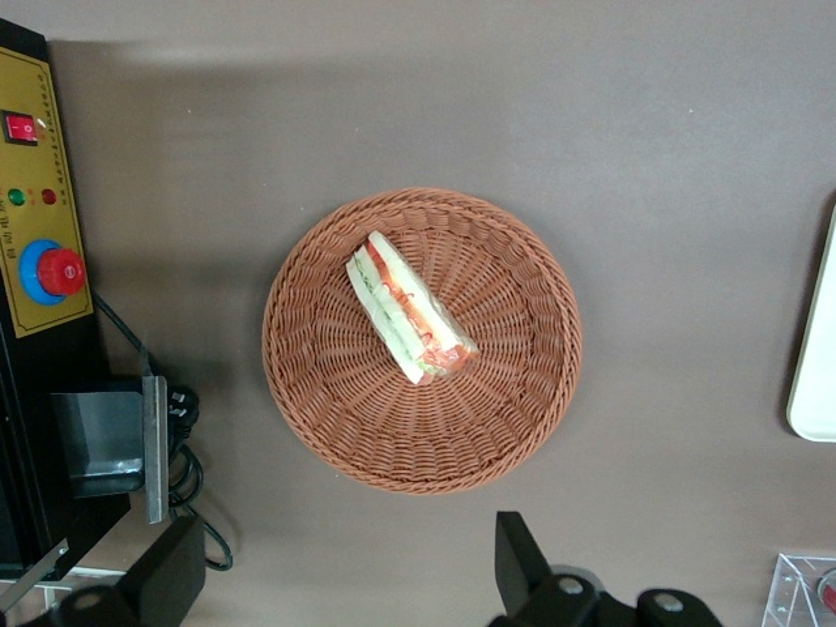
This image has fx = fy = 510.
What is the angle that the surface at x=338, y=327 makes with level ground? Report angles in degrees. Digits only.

5

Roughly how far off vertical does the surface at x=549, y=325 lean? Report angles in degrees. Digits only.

27

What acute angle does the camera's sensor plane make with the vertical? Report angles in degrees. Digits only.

77

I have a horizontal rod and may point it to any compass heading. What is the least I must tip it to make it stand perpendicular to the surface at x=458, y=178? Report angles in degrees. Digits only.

90

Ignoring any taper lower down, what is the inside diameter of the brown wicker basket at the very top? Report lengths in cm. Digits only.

27

